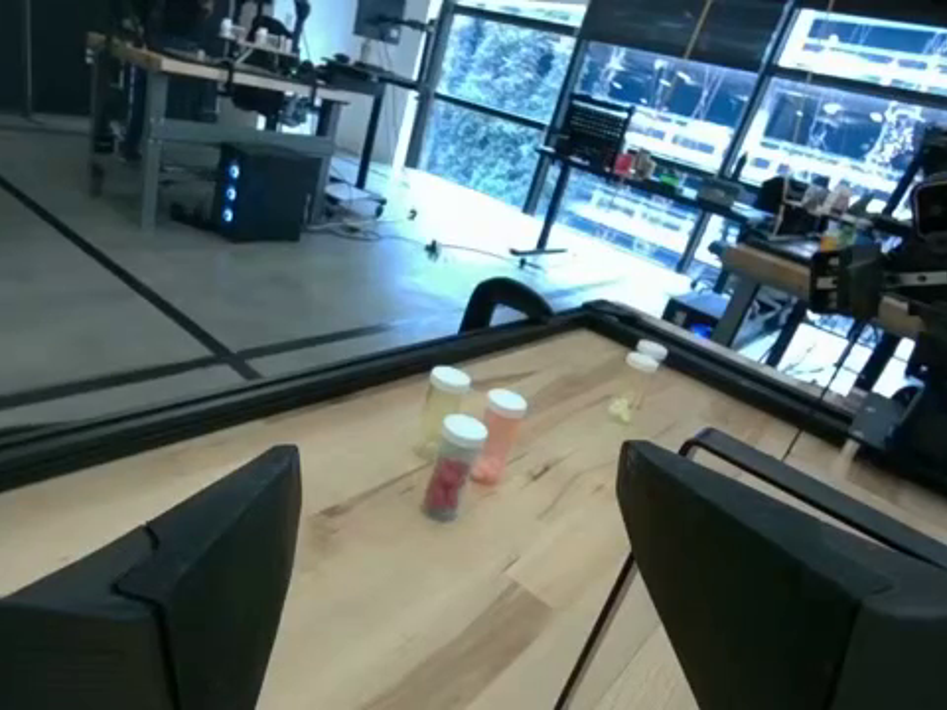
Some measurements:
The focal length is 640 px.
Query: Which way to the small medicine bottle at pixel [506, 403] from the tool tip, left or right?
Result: right
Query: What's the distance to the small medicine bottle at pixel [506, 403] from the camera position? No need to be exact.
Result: roughly 410 millimeters
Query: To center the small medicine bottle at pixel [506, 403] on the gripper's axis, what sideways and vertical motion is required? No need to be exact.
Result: 57 millimeters right; 111 millimeters down
